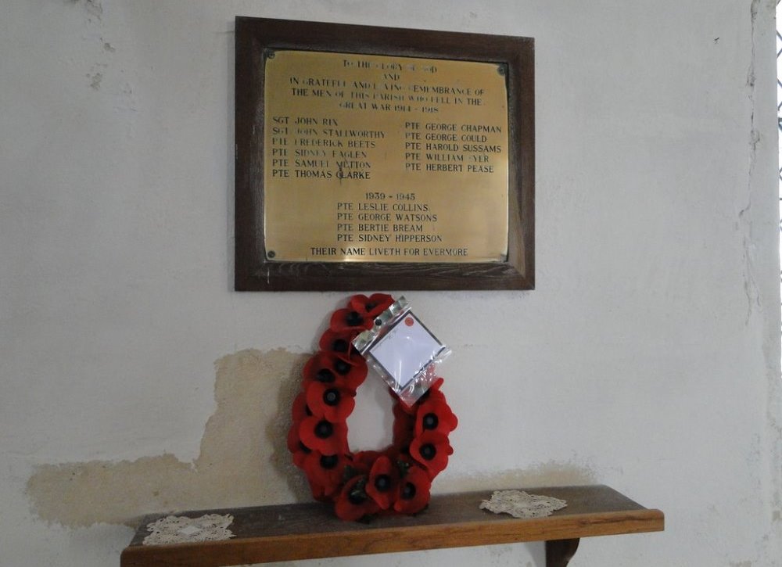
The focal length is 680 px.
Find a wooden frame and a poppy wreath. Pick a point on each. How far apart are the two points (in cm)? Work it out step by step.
Wooden frame: at (378, 45), depth ≈ 128.3 cm
Poppy wreath: at (333, 410), depth ≈ 119.9 cm
Gap across the image ≈ 67.8 cm
Depth gap = 128.3 - 119.9 = 8.4 cm
Distance = √(gap across the image² + depth gap²) = √(67.8² + 8.4²) = 68.3 cm
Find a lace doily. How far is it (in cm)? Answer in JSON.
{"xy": [521, 504], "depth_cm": 123.8}
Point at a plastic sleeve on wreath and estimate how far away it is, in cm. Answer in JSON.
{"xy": [402, 351], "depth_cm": 122.1}
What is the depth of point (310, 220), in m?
1.250
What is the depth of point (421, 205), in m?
1.286
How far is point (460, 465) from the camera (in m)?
1.310
